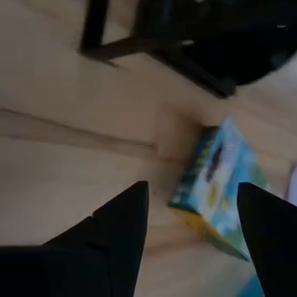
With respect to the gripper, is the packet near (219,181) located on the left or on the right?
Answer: right
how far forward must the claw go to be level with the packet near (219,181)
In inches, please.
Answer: 2.6
